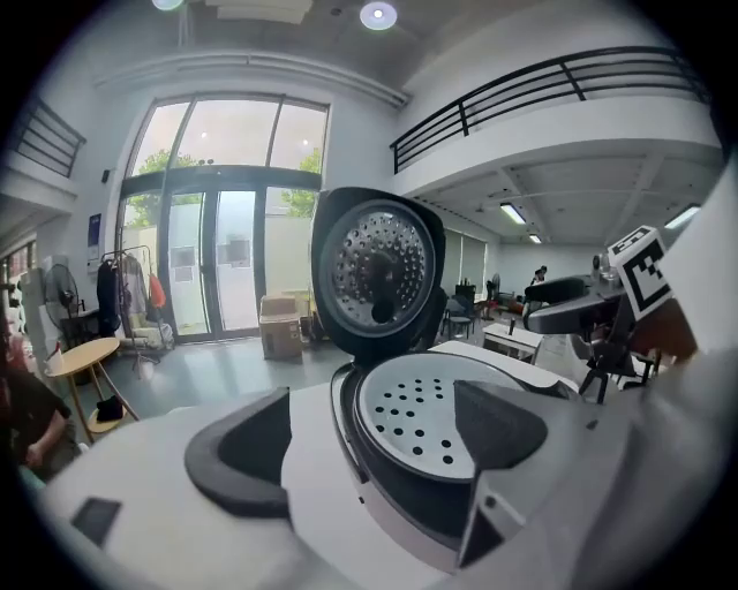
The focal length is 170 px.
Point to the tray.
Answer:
[421,421]

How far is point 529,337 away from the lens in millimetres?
1456

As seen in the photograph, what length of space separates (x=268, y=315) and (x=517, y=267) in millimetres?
7041

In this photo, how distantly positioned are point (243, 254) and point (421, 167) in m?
2.959

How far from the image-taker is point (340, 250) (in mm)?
230

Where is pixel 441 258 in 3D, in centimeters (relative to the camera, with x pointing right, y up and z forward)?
(13.9, 8.0, 33.0)

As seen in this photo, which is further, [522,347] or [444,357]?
[522,347]

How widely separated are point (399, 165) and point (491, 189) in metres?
1.716

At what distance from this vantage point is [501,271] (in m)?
5.409

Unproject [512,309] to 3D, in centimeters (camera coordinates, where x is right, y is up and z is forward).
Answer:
(444.9, -34.9, 461.4)

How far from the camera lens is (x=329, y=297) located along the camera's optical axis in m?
0.236

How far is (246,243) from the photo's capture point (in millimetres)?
2241

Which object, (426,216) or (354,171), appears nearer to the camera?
(426,216)

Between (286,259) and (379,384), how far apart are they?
282.5 cm

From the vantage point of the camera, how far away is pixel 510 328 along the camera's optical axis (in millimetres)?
1515

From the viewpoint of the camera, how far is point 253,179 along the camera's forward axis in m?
2.068

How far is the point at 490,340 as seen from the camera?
5.542 feet

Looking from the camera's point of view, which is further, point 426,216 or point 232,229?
point 232,229
